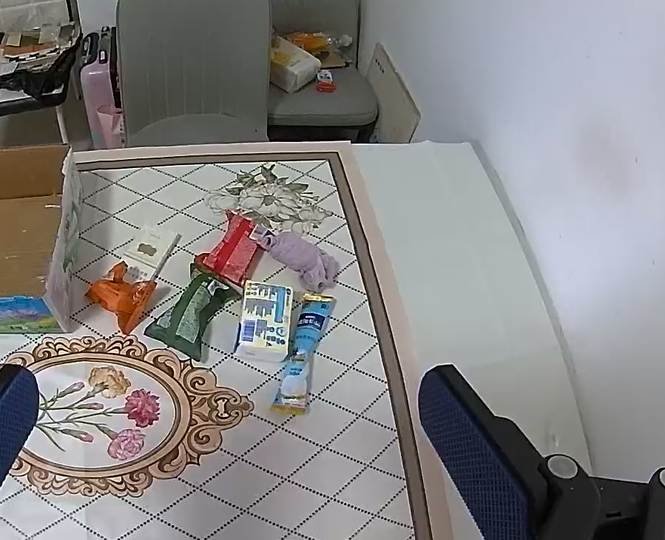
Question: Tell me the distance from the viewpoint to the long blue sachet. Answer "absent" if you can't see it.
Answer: roughly 57 centimeters

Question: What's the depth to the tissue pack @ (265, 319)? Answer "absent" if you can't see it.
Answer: roughly 55 centimeters

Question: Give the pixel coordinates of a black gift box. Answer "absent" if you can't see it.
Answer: absent

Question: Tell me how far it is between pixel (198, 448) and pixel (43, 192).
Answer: roughly 45 centimeters

